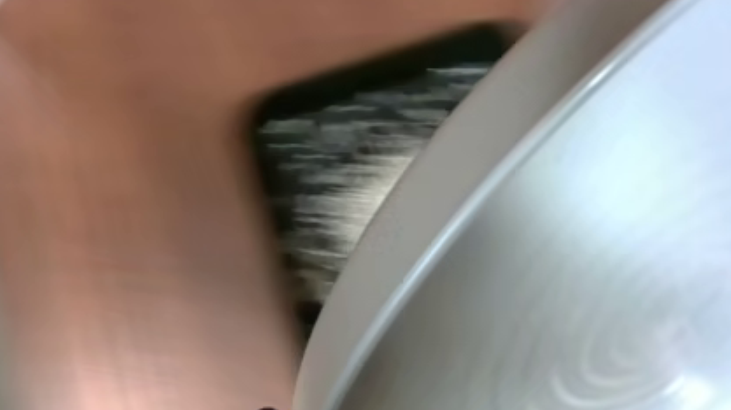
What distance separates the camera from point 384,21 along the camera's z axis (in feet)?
1.314

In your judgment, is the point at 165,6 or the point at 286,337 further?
the point at 165,6

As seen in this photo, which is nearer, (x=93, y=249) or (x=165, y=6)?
(x=93, y=249)

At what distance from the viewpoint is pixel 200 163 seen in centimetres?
38.8

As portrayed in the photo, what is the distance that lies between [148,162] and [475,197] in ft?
1.184

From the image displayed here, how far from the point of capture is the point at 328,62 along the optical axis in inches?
15.63

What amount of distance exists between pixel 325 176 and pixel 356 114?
0.046 metres

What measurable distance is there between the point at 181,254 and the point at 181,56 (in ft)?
0.467

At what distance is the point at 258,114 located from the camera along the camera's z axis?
0.391m

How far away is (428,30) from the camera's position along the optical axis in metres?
0.399

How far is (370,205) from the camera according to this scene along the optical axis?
37.8 centimetres

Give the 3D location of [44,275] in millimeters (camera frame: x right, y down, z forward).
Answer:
(-229, 50, 378)

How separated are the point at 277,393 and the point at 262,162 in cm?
15.5

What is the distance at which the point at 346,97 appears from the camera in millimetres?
388

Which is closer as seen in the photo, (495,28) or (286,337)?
(286,337)

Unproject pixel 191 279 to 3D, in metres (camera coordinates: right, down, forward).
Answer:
(-0.119, 0.051, 0.376)

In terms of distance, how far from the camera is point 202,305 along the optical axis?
37.3 cm

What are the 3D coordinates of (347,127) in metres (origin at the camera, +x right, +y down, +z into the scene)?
(-0.013, -0.052, 0.387)

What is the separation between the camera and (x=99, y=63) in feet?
1.319

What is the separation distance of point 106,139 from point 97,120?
0.017 m

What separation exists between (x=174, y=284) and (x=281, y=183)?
3.98 inches
